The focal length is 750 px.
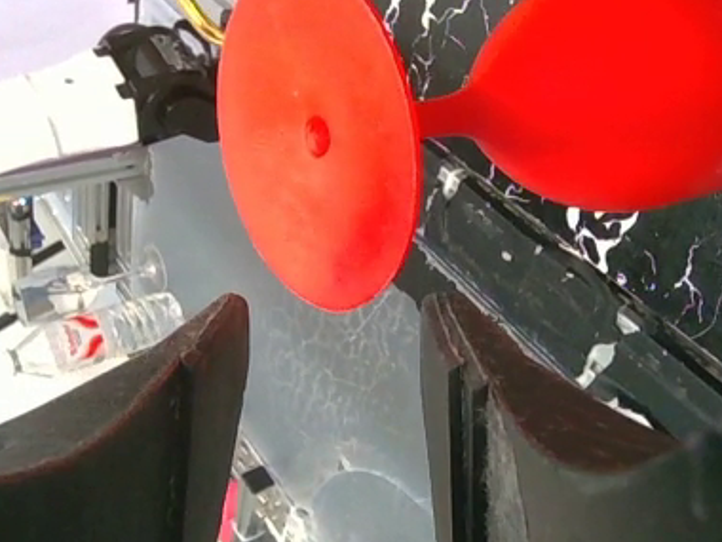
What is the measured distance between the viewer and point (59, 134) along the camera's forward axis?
0.539m

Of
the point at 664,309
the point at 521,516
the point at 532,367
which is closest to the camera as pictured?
the point at 521,516

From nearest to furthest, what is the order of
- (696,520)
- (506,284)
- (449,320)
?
(696,520)
(449,320)
(506,284)

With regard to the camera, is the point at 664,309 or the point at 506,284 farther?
the point at 506,284

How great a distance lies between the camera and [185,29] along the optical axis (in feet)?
2.209

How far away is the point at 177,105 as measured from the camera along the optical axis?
1.857 ft

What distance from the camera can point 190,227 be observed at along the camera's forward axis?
900mm

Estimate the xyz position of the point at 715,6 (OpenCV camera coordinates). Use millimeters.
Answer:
(104, -77, 211)

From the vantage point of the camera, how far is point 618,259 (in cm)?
42.5

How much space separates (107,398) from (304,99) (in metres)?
0.085

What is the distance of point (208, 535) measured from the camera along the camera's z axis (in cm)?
12.1

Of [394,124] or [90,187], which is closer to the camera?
[394,124]

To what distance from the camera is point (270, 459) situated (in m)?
0.882

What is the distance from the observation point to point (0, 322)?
66.38 inches

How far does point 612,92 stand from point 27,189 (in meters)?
0.826

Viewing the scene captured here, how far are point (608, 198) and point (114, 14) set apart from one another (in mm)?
785

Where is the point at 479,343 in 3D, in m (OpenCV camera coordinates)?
(0.018, 0.011, 0.112)

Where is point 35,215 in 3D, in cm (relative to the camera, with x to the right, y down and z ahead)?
(-62.9, -10.8, 144.7)

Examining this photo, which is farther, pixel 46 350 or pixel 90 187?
pixel 90 187

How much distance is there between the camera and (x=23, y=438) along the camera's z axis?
0.261ft

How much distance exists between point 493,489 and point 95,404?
4.8 centimetres

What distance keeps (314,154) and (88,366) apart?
32.62 inches

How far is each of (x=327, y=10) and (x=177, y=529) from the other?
96 millimetres
